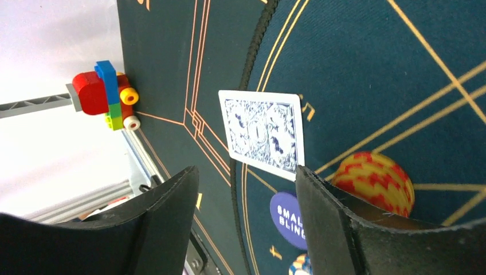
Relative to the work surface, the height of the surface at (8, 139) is 0.20 m.
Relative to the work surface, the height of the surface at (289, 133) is 0.00 m.
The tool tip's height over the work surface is 0.05 m.
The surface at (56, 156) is 0.15 m above the work surface.
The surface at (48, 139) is 0.15 m above the work surface.
